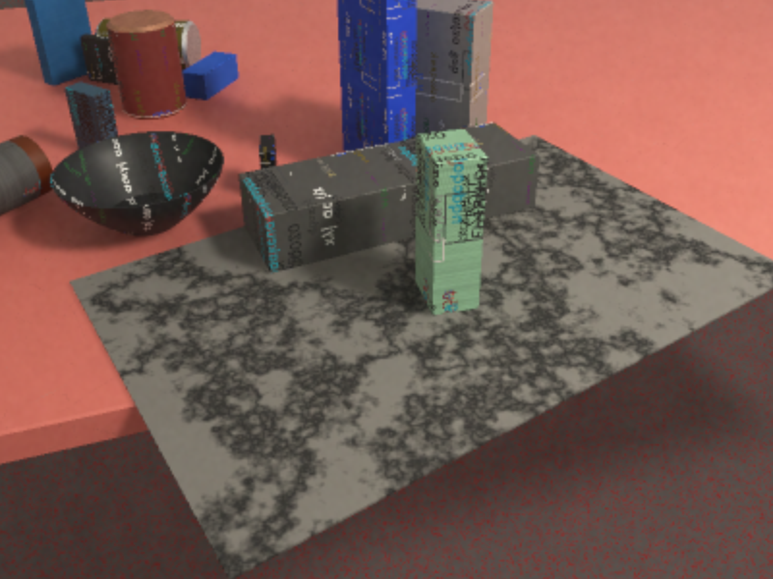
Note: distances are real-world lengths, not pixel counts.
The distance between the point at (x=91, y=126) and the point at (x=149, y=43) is 4.8in.
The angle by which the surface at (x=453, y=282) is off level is 90 degrees.
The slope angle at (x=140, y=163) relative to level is 50 degrees.
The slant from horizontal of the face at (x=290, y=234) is 90 degrees.
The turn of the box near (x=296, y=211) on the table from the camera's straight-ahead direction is 66 degrees.
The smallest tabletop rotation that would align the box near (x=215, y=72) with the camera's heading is 20 degrees.
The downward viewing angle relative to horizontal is 36 degrees.
